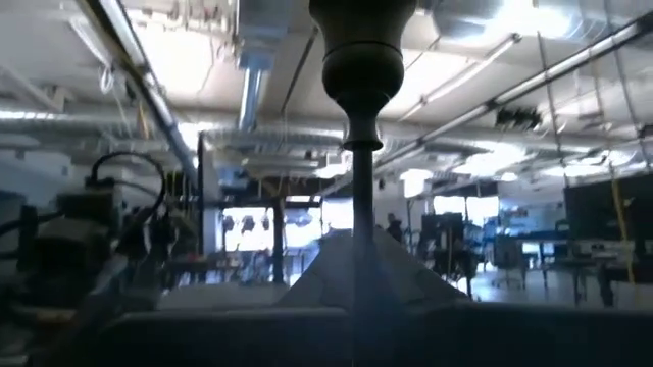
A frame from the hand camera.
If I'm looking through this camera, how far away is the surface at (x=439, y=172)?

5019 mm

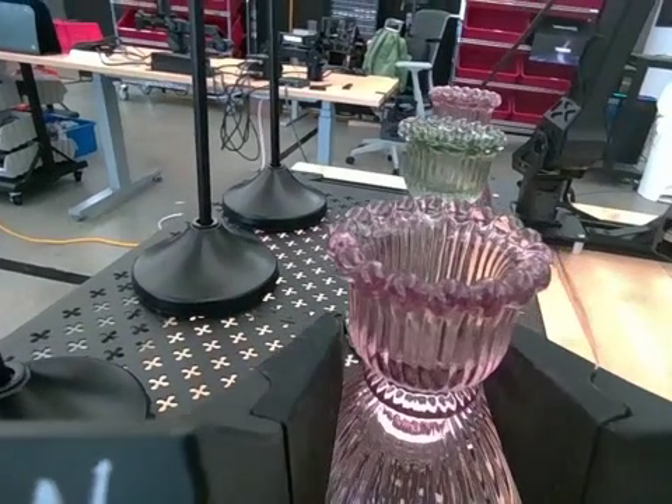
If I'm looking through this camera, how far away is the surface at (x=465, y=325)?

73 mm

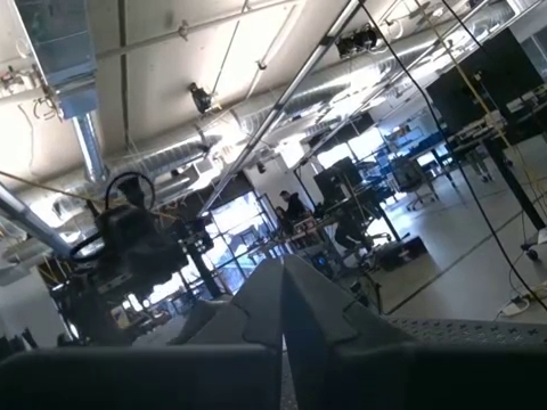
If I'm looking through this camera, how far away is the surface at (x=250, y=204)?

5212 mm

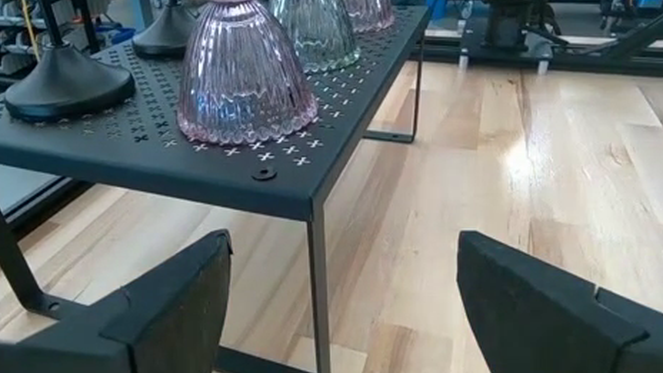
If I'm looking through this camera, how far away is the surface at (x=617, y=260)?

333 mm

